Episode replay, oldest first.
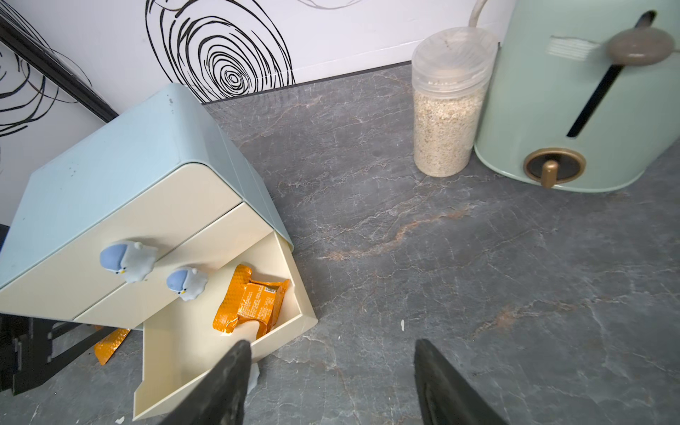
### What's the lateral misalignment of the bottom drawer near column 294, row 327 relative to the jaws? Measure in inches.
Left 1.4 inches.

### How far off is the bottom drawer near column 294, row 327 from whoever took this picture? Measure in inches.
Approximately 8.6 inches.

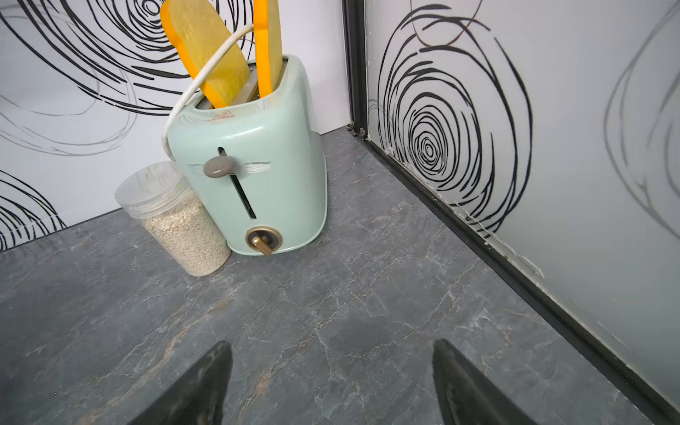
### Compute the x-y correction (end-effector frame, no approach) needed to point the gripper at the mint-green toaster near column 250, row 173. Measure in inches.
Left 3.0 inches, up 0.9 inches.

